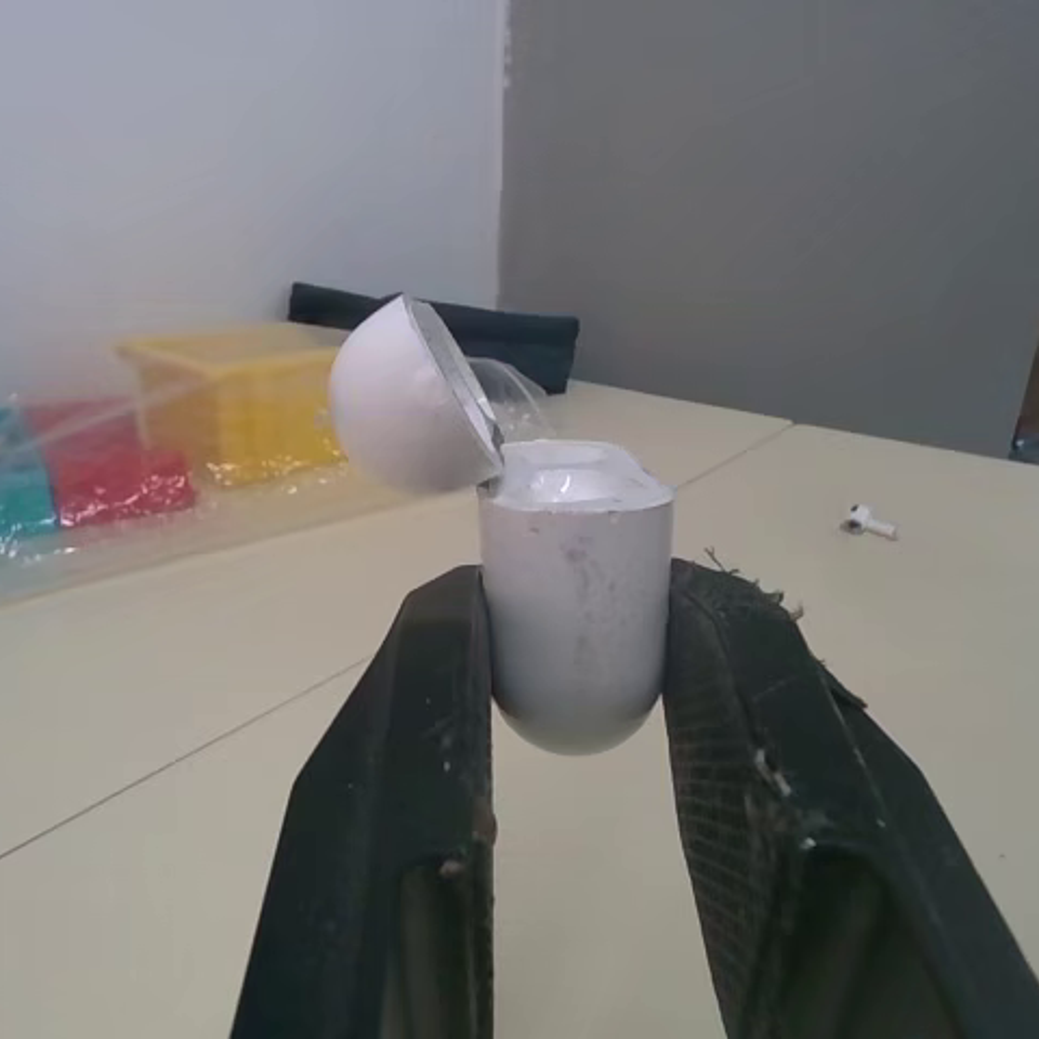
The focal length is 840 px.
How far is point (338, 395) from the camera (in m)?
0.084
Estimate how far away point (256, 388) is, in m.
0.534
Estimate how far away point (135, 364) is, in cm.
57.9
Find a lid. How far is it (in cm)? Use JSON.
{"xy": [414, 421], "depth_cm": 8.1}
